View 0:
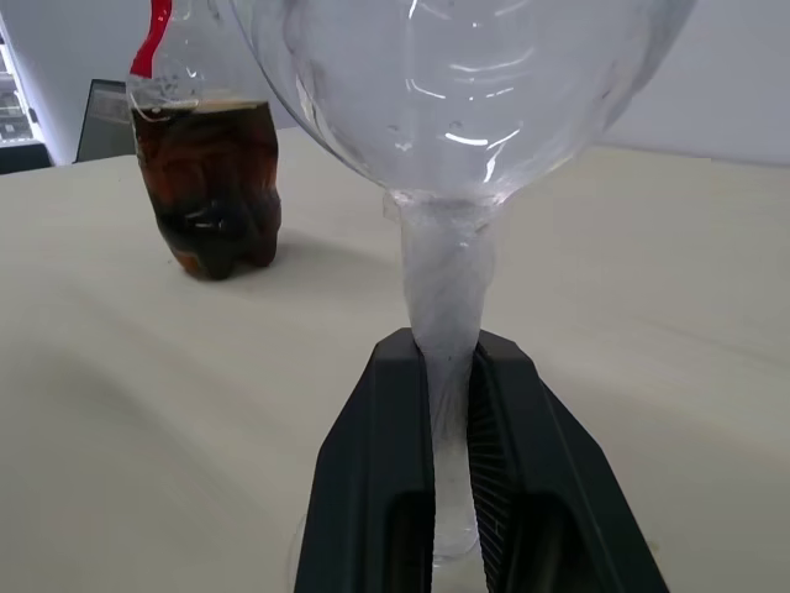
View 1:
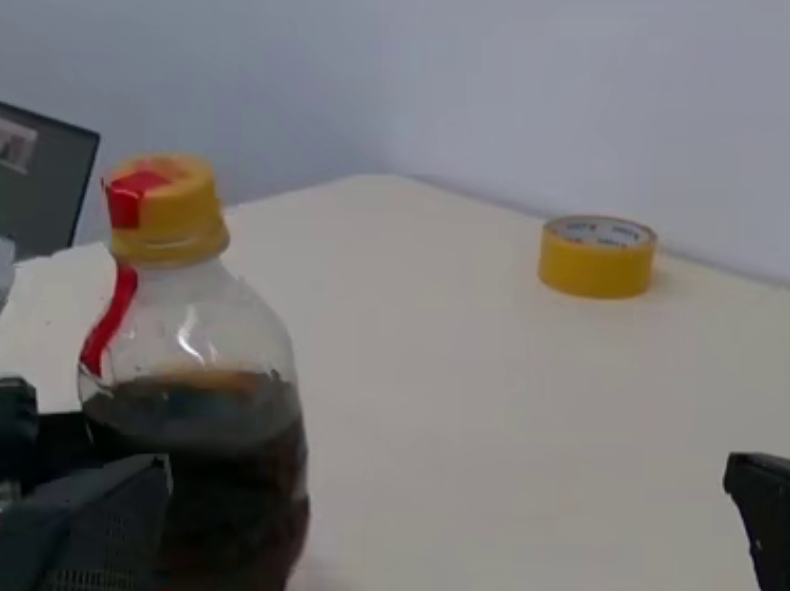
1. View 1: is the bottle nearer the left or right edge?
Left.
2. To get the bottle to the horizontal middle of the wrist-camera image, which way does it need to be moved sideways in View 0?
Right.
